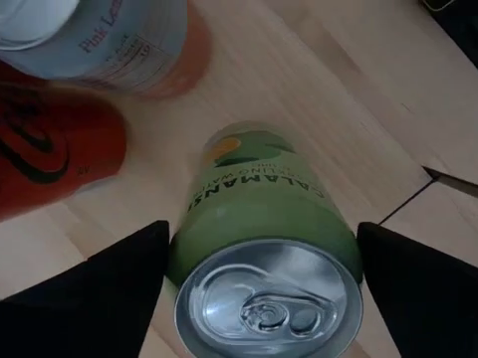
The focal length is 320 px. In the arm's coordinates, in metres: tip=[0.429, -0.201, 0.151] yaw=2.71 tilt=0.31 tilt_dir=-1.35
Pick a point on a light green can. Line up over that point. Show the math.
Light green can: at (260, 203)
Where the gripper would land: (266, 238)
Offset right in the image ≈ 0.000 m
Offset up in the image ≈ 0.014 m
Image right, in the arm's axes = (cos(yaw), sin(yaw)) = (cos(2.71), sin(2.71)) = (-0.908, 0.418)
Image up, in the arm's axes = (-sin(yaw), cos(yaw)) = (-0.418, -0.908)
Move = offset right * image right + offset up * image up = 0.000 * (-0.908, 0.418) + 0.014 * (-0.418, -0.908) = (-0.006, -0.013) m
New position = tip + move = (0.429, -0.201) + (-0.006, -0.013) = (0.423, -0.214) m
Length of the move = sqrt((-0.006)^2 + (-0.013)^2) = 0.014 m
Lined up to begin with (within 0.02 m)? 0.014 < 0.02, so yes
